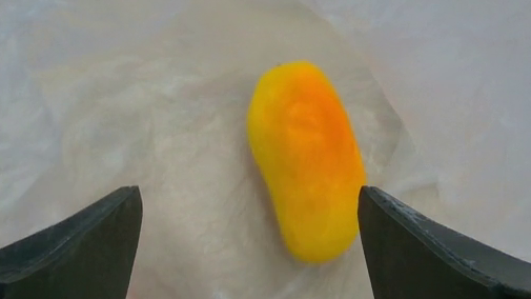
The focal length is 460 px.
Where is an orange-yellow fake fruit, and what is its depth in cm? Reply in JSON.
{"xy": [305, 161], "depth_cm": 24.6}
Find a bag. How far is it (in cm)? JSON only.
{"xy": [485, 19], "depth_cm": 36.4}
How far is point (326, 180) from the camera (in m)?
0.243
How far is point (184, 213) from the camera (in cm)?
27.4
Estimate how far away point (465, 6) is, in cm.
36.9
